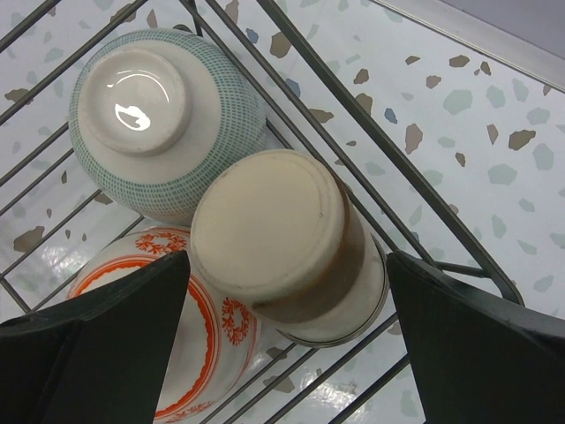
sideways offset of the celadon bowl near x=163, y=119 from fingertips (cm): 5.5 to the left
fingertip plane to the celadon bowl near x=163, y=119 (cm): 5.1
